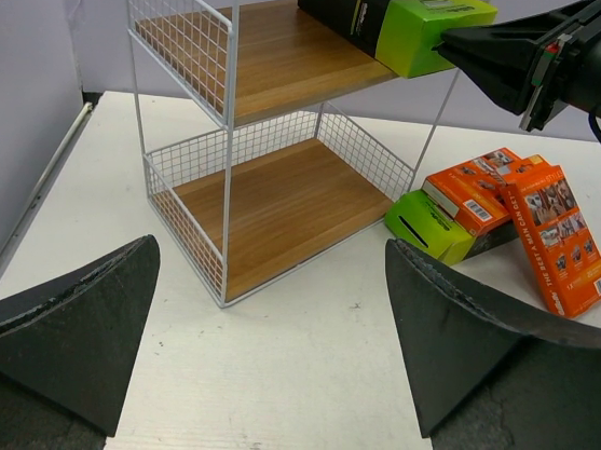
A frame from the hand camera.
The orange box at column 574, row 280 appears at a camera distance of 20.2 in.
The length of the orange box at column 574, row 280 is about 7.2 in.
